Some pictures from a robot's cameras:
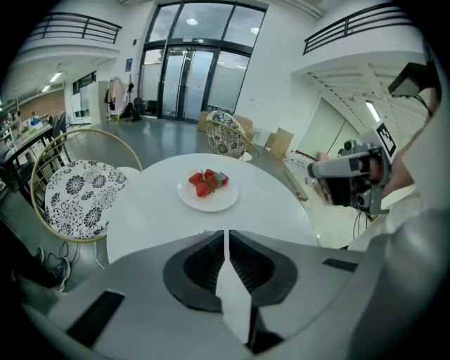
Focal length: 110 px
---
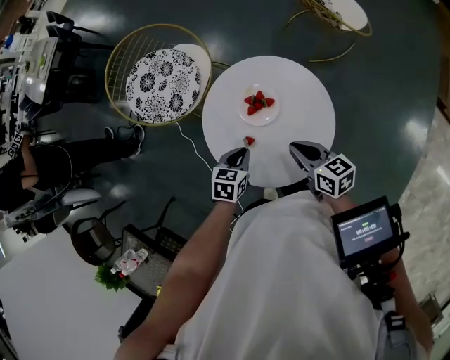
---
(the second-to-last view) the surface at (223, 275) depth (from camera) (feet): 0.4
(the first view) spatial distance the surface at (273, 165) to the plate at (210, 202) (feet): 8.3
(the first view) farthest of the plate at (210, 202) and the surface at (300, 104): surface at (300, 104)
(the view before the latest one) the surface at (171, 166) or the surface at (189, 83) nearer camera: surface at (171, 166)
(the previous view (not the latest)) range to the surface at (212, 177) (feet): 0.8
